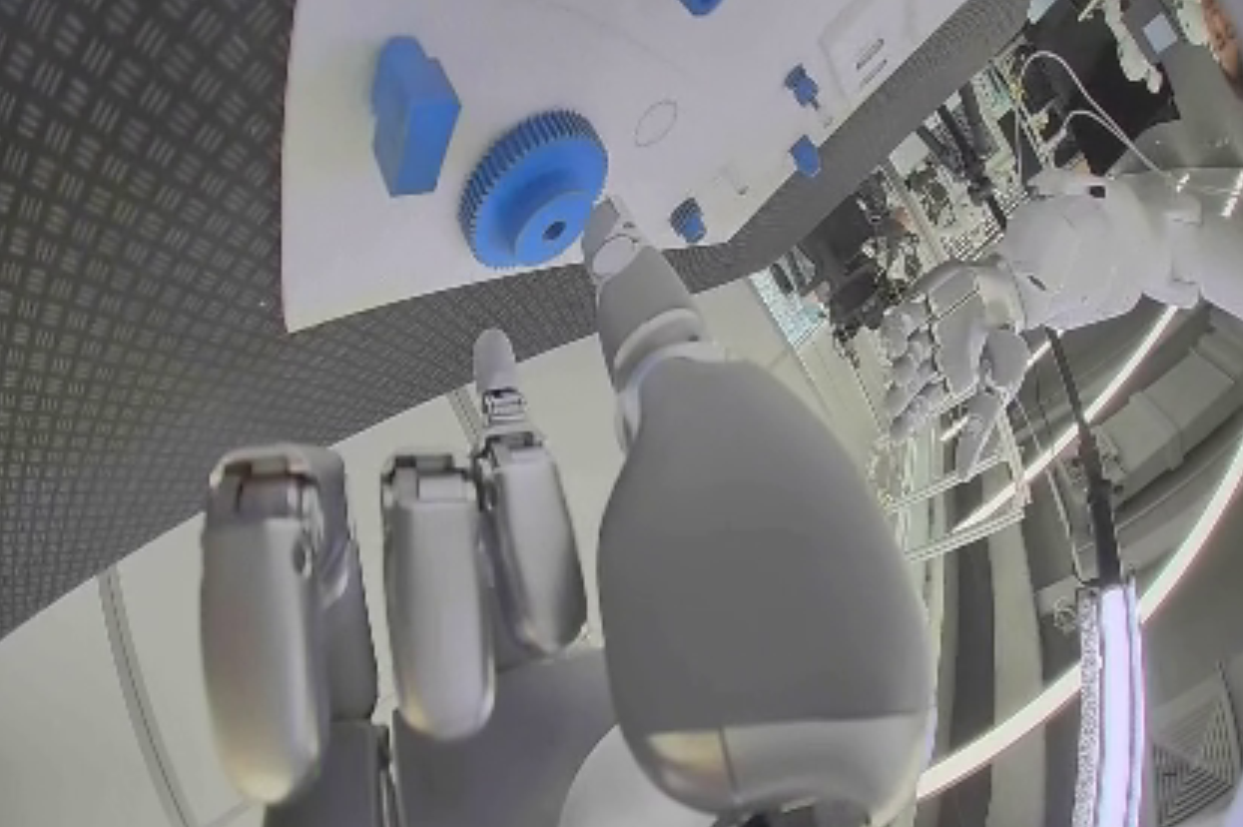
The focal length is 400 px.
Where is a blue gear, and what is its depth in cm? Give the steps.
Pixel: (537, 190)
Opposite edges: (473, 252), (594, 131)
Apparent span = sqrt((594 - 473)^2 + (252 - 131)^2) = 171 px
Physical span: about 5.8 cm
Distance from the camera = focal length * physical span / apparent span = 400 * 5.8 / 171 = 13.6 cm
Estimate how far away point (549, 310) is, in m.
0.289
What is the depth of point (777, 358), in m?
1.264
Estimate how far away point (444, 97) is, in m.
0.072
